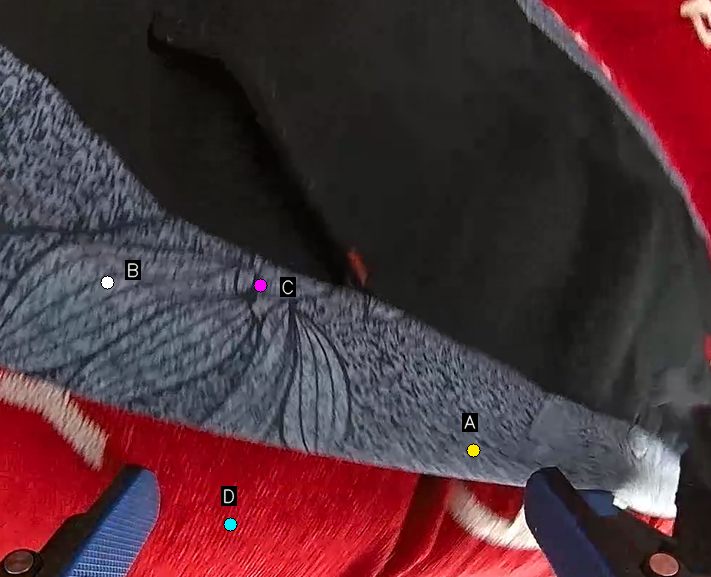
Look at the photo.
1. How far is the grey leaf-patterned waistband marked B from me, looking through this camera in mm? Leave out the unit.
75
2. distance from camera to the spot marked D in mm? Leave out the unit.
131
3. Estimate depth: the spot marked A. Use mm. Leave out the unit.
142
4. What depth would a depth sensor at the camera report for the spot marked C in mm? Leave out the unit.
98
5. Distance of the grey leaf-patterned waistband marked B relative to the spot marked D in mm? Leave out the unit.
99
